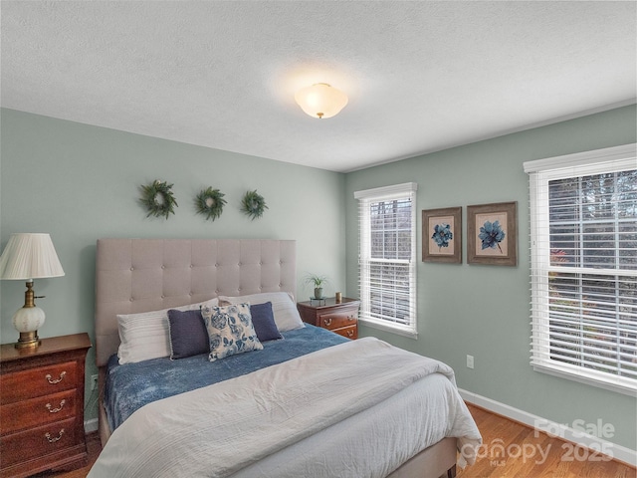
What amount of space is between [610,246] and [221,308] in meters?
2.96

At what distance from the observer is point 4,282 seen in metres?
2.35

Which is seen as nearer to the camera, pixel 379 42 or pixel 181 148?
pixel 379 42

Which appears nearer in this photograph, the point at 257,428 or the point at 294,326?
the point at 257,428

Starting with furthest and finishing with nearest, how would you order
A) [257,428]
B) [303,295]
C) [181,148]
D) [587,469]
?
[303,295] > [181,148] > [587,469] > [257,428]

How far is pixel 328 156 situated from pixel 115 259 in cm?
234

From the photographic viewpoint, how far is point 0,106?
235 cm

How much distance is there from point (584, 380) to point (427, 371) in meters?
1.44

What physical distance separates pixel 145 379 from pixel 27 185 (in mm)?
1762

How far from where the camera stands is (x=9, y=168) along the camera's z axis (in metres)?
2.39

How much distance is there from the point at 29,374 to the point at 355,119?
289 cm

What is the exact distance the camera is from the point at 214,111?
2.44 metres

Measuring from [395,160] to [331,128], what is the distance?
1309 millimetres

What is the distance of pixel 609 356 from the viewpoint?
2387 millimetres

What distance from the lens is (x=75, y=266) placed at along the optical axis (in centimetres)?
262

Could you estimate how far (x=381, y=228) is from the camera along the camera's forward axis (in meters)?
4.12

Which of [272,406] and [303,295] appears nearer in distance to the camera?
[272,406]

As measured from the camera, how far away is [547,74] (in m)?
1.90

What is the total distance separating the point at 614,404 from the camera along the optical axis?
2338 millimetres

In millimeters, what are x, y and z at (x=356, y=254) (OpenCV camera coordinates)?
(518, 209, 4387)

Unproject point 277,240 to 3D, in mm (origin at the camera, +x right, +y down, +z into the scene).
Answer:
(-469, 17, 3686)

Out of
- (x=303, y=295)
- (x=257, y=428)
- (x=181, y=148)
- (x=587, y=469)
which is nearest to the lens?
(x=257, y=428)

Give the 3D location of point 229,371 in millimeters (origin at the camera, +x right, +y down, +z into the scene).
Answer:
(-577, 860, 2100)
